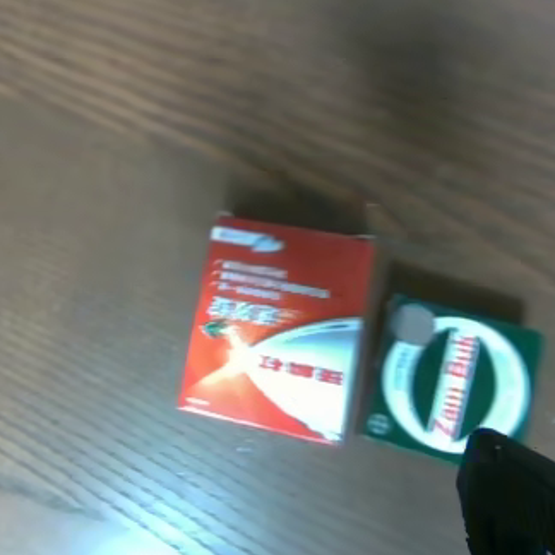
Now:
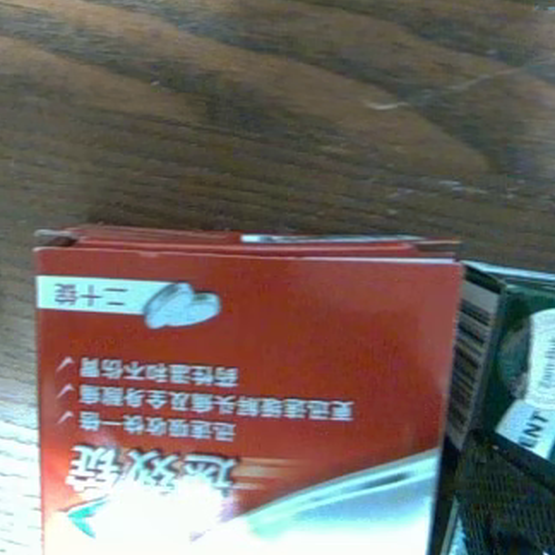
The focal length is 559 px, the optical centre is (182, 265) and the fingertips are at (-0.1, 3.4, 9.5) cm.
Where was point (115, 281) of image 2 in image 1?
[243, 231]
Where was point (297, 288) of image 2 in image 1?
[313, 244]
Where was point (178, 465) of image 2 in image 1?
[254, 309]
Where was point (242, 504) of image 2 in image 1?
[279, 328]
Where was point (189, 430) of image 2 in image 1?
[261, 294]
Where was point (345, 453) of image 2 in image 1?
[323, 312]
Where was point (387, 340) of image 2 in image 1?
[345, 267]
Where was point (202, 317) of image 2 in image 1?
[275, 249]
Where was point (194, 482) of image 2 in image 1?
[259, 316]
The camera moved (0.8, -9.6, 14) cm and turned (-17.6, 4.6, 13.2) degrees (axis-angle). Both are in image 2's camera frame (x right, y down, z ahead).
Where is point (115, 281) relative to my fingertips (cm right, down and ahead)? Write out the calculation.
In image 1: (243, 231)
Lens distortion: small
Without the rotation = (243, 231) rotated by (17.6, -4.6, -13.2) degrees = (170, 43)
Parallax in y = 43 − 281 = -238 px
Pixels from centre = 43 − 265 = -222 px
Depth = (focal length × move down − pixels from centre × move ahead) / parallax = (559 × (-9.6) − (-222) × 14) / (-238) = (-5366.4 − (-3108)) / (-238) = -2258.4 / (-238) = 9.5 cm
Right of the camera = (x − centre x) × depth / focal length = (115 − 182) × 9.5 / 559 = -1.1 cm
Down from the camera = (y − centre y) × depth / focal length = (281 − 265) × 9.5 / 559 = 0.3 cm
From the fingertips = (right, down, depth) − fingertips = (-1.1, 0.3, 9.5) − (-0.1, 3.4, 9.5) = (-1.0, -3.1, 0.0) cm
Is that point where the fingertips would close? no
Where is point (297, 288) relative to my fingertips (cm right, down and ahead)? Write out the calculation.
In image 1: (313, 244)
Lens distortion: small
Without the rotation = (313, 244) rotated by (17.6, -4.6, -13.2) degrees = (245, 41)
Parallax in y = 41 − 288 = -247 px
Pixels from centre = 41 − 265 = -224 px
Depth = (focal length × move down − pixels from centre × move ahead) / parallax = (559 × (-9.6) − (-224) × 14) / (-247) = (-5366.4 − (-3136)) / (-247) = -2230.4 / (-247) = 9.0 cm
Right of the camera = (x − centre x) × depth / focal length = (297 − 182) × 9.0 / 559 = 1.9 cm
Down from the camera = (y − centre y) × depth / focal length = (288 − 265) × 9.0 / 559 = 0.4 cm
From the fingertips = (right, down, depth) − fingertips = (1.9, 0.4, 9.0) − (-0.1, 3.4, 9.5) = (2.0, -3.0, -0.5) cm
Is that point where the fingertips would close? no
